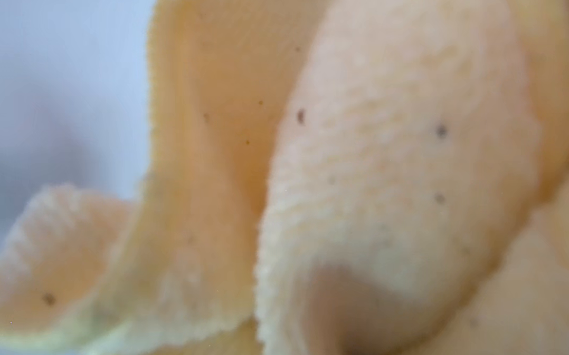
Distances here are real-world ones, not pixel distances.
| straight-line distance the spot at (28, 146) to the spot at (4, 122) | 0.048 metres |
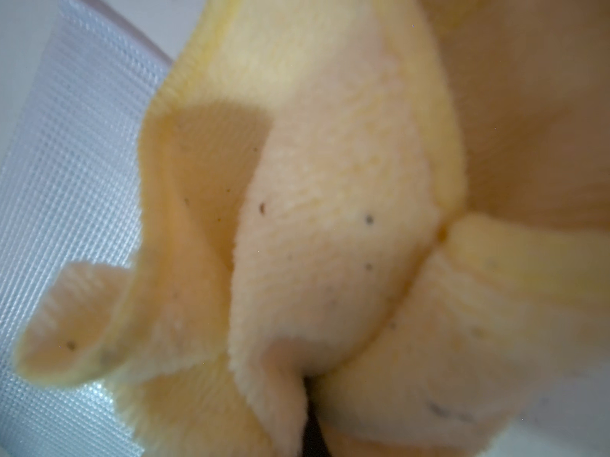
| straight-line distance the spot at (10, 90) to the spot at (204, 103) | 0.118 metres |
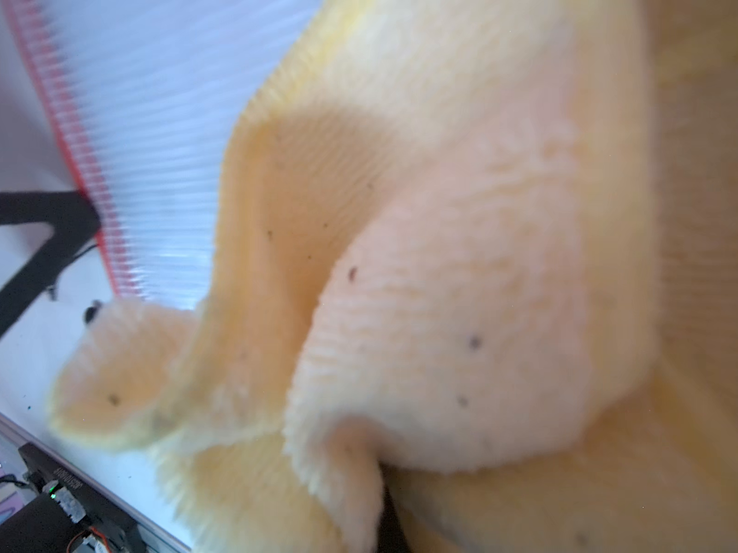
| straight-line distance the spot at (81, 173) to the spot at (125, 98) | 0.049 metres |
